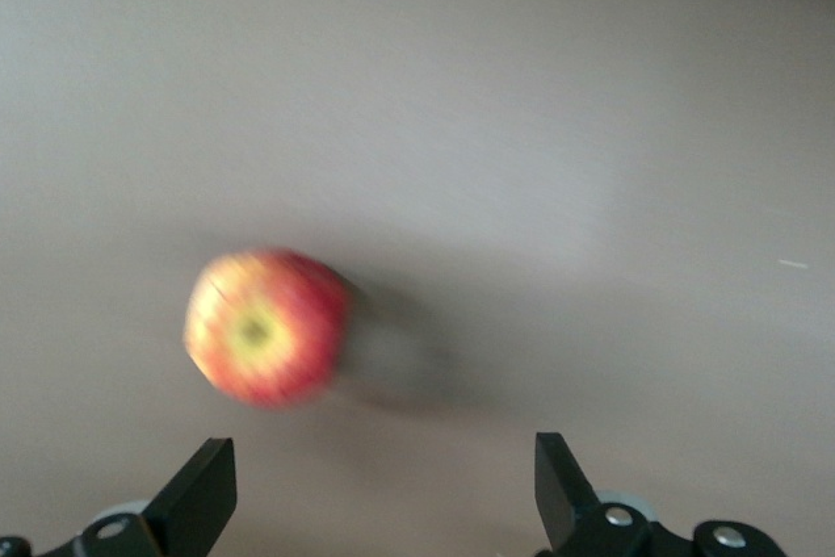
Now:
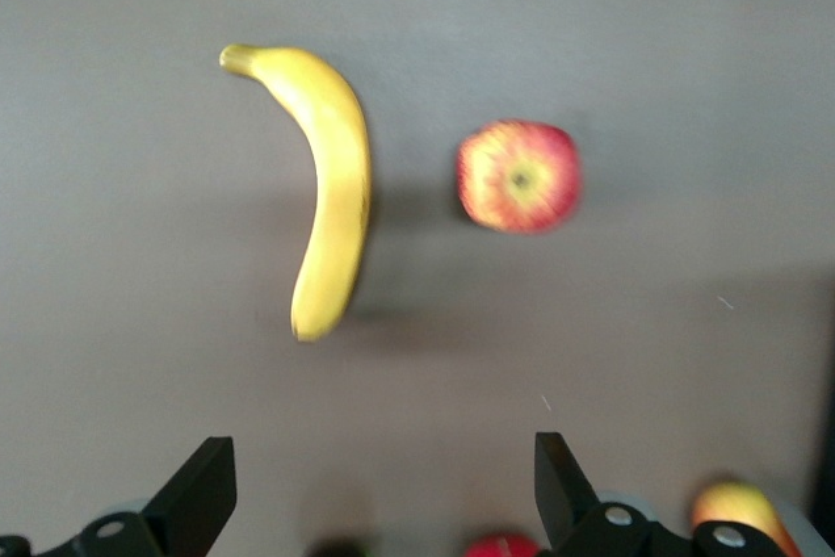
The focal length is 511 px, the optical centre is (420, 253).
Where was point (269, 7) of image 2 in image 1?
[89, 27]
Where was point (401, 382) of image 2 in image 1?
[84, 516]
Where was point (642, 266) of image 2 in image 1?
[421, 481]
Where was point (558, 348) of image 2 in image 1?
[290, 544]
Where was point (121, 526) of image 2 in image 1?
on the gripper
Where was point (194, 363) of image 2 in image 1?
out of view
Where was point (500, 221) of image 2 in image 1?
[214, 375]
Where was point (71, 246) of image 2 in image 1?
out of view
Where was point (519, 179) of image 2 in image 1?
[251, 331]
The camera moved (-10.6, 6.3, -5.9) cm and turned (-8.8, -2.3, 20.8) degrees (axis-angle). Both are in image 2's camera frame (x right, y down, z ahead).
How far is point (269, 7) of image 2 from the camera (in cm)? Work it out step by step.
In image 1: (89, 27)
Lens distortion: small
With the camera's turn undone = (89, 27) rotated by (8.8, 2.3, -20.8) degrees = (23, 74)
Parallax in x = 23 - 269 = -246 px
Pixels from centre = 23 - 420 = -397 px
Depth = (focal length * move right - pixels from centre * move ahead) / parallax = (511 * (-10.6) - (-397) * (-5.9)) / (-246) = (-5416.6 - 2342.3) / (-246) = -7758.9 / (-246) = 31.5 cm
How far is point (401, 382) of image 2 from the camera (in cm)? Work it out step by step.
In image 1: (84, 516)
Lens distortion: small
With the camera's turn undone = (84, 516) rotated by (8.8, 2.3, -20.8) degrees = (226, 507)
Parallax in x = 226 - 401 = -175 px
Pixels from centre = 226 - 420 = -194 px
Depth = (focal length * move right - pixels from centre * move ahead) / parallax = (511 * (-10.6) - (-194) * (-5.9)) / (-175) = (-5416.6 - 1144.6) / (-175) = -6561.2 / (-175) = 37.5 cm
